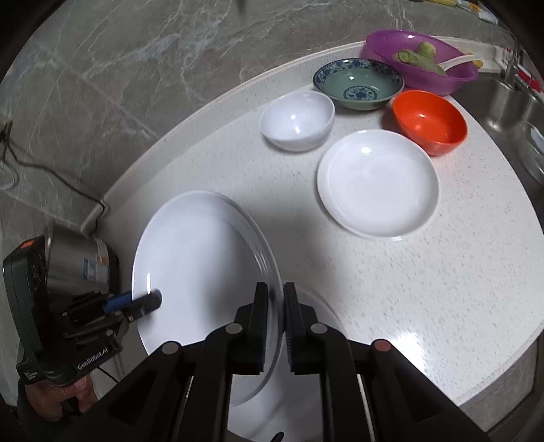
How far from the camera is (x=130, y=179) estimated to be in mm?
411

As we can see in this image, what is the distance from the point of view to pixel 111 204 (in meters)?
0.452

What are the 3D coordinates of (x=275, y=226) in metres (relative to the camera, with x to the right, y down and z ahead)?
(0.003, -0.012, 0.261)

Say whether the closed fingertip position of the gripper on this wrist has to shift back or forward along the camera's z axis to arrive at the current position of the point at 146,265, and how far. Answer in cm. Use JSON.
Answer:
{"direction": "forward", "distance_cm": 2.5}

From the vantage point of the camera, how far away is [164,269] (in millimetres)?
155

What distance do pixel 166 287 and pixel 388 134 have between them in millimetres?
302

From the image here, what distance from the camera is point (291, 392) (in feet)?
0.573

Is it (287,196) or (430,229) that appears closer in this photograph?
(430,229)

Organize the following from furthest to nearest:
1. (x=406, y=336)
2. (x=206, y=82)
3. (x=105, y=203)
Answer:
(x=105, y=203), (x=206, y=82), (x=406, y=336)

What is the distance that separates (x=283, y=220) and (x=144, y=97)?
35.1cm

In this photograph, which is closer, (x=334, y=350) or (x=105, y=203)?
(x=334, y=350)

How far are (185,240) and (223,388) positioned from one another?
0.415ft

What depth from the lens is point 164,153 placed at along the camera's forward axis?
15.17 inches

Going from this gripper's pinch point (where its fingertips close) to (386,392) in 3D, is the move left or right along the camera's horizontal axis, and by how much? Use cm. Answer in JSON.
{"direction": "right", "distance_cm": 3.0}

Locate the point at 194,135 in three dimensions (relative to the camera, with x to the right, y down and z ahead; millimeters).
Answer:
(-161, -207, 369)

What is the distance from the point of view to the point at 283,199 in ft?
0.881

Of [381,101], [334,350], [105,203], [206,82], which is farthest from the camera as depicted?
[105,203]

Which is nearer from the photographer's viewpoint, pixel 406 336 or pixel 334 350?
pixel 334 350

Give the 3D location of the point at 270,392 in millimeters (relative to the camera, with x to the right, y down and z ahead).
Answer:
(-3, 170, 182)

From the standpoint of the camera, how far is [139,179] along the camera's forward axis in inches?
16.63

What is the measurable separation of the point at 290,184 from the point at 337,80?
22.5 cm

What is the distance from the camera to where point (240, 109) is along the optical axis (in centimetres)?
34.1

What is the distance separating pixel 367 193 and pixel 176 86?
36.8 centimetres

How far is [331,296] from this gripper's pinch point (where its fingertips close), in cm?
10.5

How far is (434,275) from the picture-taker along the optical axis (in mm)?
169

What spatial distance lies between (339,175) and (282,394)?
266mm

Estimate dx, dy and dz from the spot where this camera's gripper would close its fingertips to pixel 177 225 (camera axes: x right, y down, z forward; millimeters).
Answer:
(-75, -45, 19)
